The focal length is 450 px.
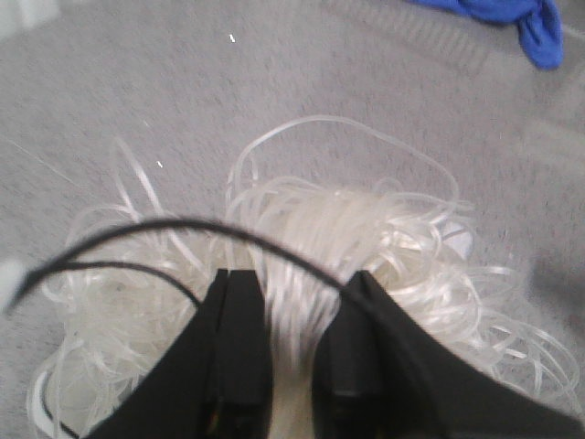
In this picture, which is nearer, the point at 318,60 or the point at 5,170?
the point at 5,170

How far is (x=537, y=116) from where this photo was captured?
567mm

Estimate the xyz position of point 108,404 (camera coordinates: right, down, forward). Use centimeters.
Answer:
(-10.3, 11.5, 25.2)

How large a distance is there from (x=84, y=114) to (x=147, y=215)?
0.133 metres

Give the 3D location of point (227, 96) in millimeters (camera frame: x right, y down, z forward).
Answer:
(-71, -110, 480)

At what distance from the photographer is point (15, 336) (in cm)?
29.3

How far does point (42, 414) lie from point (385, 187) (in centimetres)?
32.6

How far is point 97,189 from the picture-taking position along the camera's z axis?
1.242ft

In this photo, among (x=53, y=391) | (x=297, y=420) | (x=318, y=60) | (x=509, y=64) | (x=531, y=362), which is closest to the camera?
(x=297, y=420)

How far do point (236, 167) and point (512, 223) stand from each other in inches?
10.80

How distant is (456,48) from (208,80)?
0.362m

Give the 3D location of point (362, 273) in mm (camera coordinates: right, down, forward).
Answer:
(17, 18, 110)

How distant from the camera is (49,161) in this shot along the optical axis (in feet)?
1.272

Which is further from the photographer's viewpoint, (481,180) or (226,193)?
(481,180)

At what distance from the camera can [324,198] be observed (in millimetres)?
129

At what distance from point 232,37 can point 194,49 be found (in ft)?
0.179

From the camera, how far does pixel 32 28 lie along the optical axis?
491 millimetres

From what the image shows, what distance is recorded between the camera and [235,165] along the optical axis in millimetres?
422

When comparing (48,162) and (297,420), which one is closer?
(297,420)

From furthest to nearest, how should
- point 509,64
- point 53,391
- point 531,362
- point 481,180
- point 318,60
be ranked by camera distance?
point 509,64
point 318,60
point 481,180
point 531,362
point 53,391

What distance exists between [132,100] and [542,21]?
1.947 ft

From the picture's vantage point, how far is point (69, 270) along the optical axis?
31.7cm

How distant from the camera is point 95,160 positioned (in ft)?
1.302
